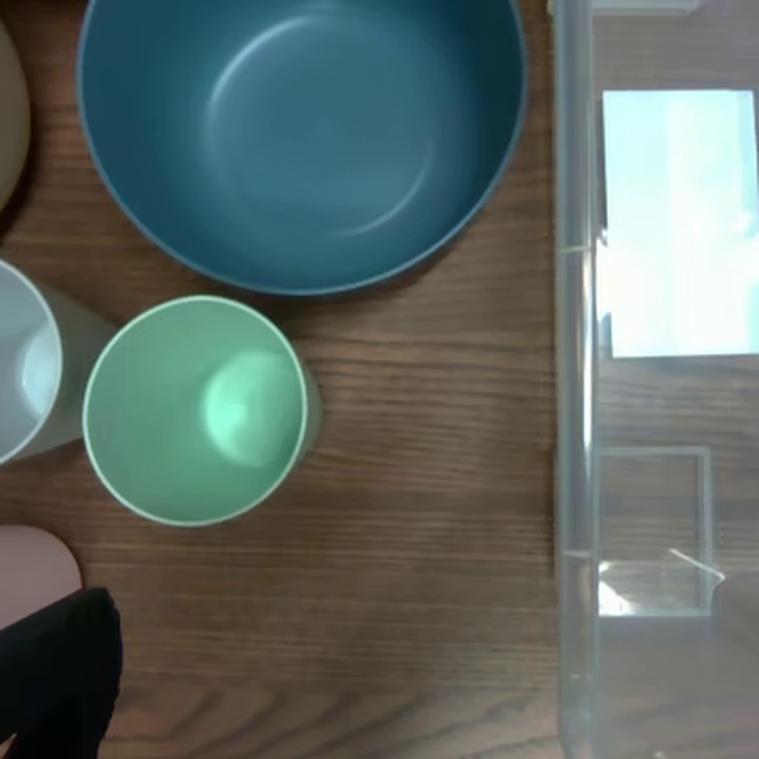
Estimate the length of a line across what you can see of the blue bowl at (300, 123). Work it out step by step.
Physical size: about 15.7 cm
Edge pixels: (91, 147), (511, 147)
Apparent size = 511 - 91 = 420 px
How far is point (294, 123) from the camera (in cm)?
31.6
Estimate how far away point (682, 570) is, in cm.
31.2
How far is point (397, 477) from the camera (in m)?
0.314
